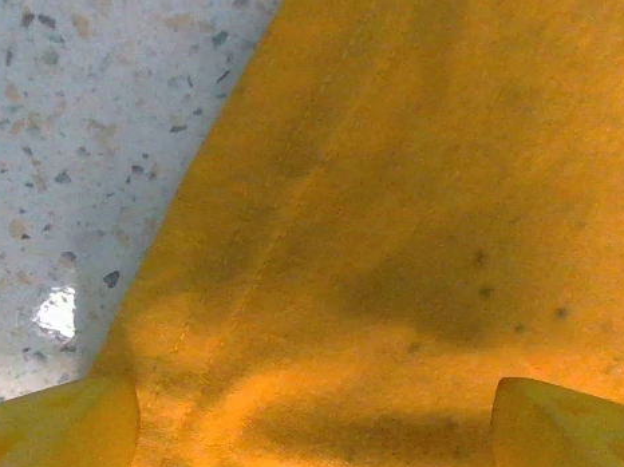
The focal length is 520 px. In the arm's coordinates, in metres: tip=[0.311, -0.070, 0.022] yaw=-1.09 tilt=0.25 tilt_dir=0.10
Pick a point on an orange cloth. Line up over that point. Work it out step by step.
Orange cloth: pixel (459, 183)
Spot straight below the gripper: (309, 376)
Gap right in the picture ≈ 0.029 m
Gap up in the picture ≈ 0.038 m
Picture right, in the arm's axes = (cos(yaw), sin(yaw)) = (cos(-1.09), sin(-1.09)) = (0.462, -0.887)
Picture up, in the arm's axes = (-sin(yaw), cos(yaw)) = (0.887, 0.462)
Move = gap right × picture right + gap up × picture up = 0.029 × (0.462, -0.887) + 0.038 × (0.887, 0.462) = (0.047, -0.008) m
Goal = tip + move = (0.311, -0.070) + (0.047, -0.008) = (0.358, -0.078) m
Distance to move = √(0.047² + (-0.008)²) = 0.048 m
Lined up to begin with (within 0.02 m)? 0.048 ≥ 0.02, so no
